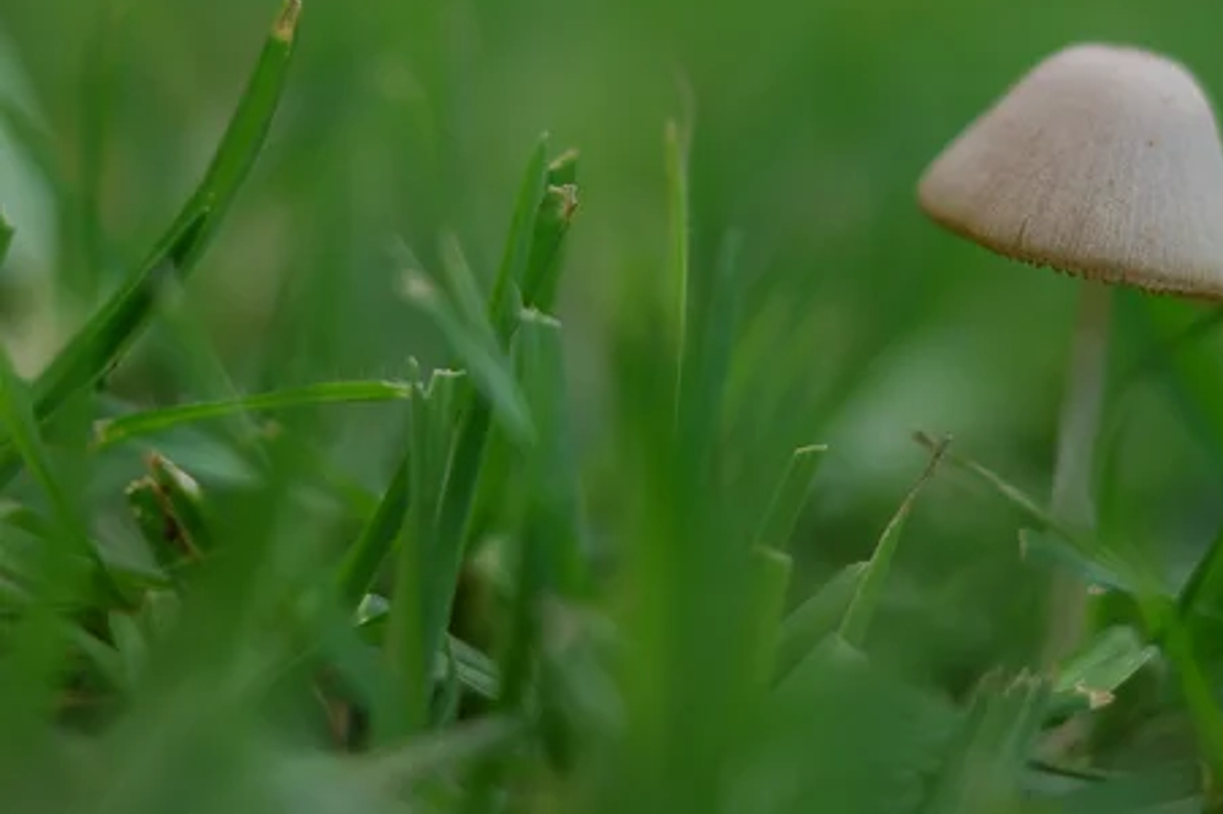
width of the mushroom stem located at (1077, 459) - 0.1 inches
